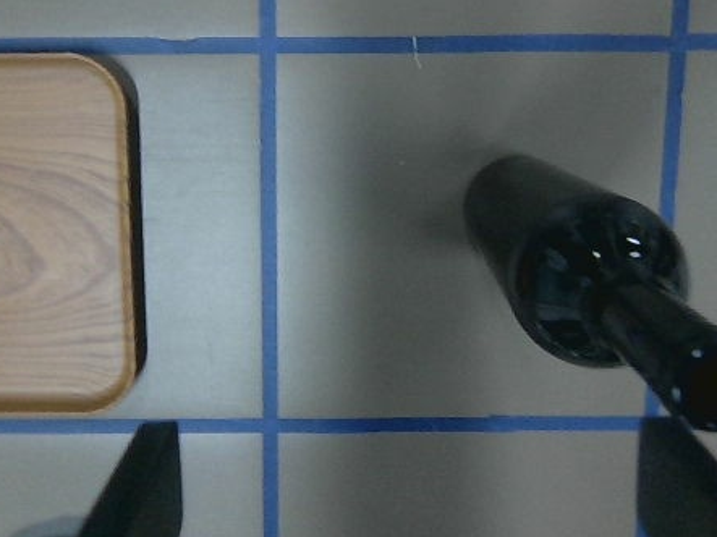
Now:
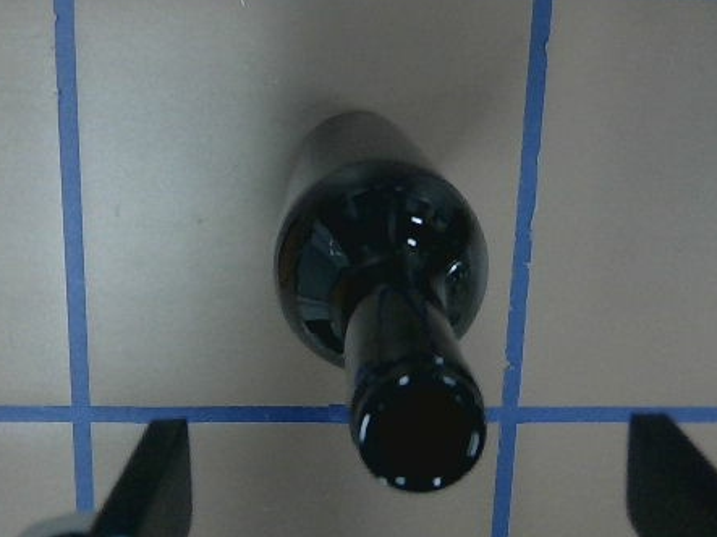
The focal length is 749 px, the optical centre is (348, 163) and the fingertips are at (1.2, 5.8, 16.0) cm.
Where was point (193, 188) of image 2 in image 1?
[373, 224]
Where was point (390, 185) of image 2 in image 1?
[601, 213]
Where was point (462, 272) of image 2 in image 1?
[678, 280]
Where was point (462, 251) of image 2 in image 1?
[674, 263]
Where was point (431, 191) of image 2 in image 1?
[638, 215]
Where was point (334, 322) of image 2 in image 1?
[584, 321]
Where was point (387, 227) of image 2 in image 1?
[611, 247]
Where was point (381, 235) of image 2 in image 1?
[608, 254]
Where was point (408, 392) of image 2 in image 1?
[703, 361]
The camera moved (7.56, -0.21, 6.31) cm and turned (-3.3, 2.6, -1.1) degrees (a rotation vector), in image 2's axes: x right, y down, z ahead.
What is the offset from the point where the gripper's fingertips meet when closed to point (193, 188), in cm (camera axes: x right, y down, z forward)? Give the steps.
In image 1: (373, 224)
Lens distortion: small
Corrected for the turn = (373, 224) rotated by (3.3, -2.6, 1.1) degrees = (338, 181)
Parallax in x = 338 − 193 = 145 px
Pixels from centre = 338 − 348 = -10 px
Depth = (focal length × move right − pixels from centre × move ahead) ÷ parallax = (749 × 7.56 − (-10) × 6.31) ÷ 145 = (5662.44 − (-63.1)) ÷ 145 = 5725.54 ÷ 145 = 39.5 cm
Right of the camera = (x − centre x) × depth ÷ focal length = (193 − 348) × 39.5 ÷ 749 = -8.2 cm
Down from the camera = (y − centre y) × depth ÷ focal length = (188 − 163) × 39.5 ÷ 749 = 1.3 cm
From the fingertips = (right, down, depth) − fingertips = (-8.2, 1.3, 39.5) − (1.2, 5.8, 16.0) = (-9.4, -4.5, 23.5) cm
Between the fingers? no
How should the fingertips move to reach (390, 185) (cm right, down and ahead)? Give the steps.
In image 1: (601, 213)
Lens distortion: small
Corrected for the turn = (601, 213) rotated by (3.3, -2.6, 1.1) degrees = (563, 174)
Parallax in x = 563 − 390 = 173 px
Pixels from centre = 563 − 348 = 215 px
Depth = (focal length × move right − pixels from centre × move ahead) ÷ parallax = (749 × 7.56 − 215 × 6.31) ÷ 173 = (5662.44 − 1356.65) ÷ 173 = 4305.79 ÷ 173 = 24.9 cm
Right of the camera = (x − centre x) × depth ÷ focal length = (390 − 348) × 24.9 ÷ 749 = 1.4 cm
Down from the camera = (y − centre y) × depth ÷ focal length = (185 − 163) × 24.9 ÷ 749 = 0.7 cm
From the fingertips = (right, down, depth) − fingertips = (1.4, 0.7, 24.9) − (1.2, 5.8, 16.0) = (0.2, -5.1, 8.9) cm
Between the fingers? no
